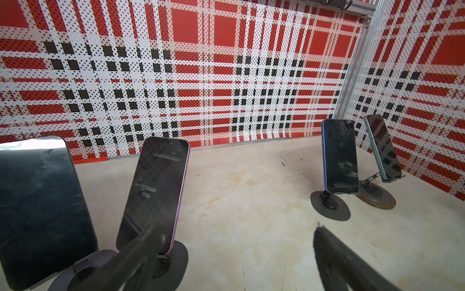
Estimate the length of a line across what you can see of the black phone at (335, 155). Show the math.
Physical size ≈ 7.4 cm
Edges: (323, 157), (356, 154)
Apparent size = √((356 - 323)² + (157 - 154)²) = 33 px
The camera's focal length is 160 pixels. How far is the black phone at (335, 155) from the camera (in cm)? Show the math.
Distance from the camera = focal length × physical size / apparent size = 160 × 7.4 / 33 = 35.9 cm
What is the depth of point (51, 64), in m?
0.393
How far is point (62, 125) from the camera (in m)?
0.451
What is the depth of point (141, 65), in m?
0.459
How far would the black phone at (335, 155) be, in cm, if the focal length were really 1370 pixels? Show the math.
Distance from the camera = focal length × physical size / apparent size = 1370 × 7.4 / 33 = 307.2 cm
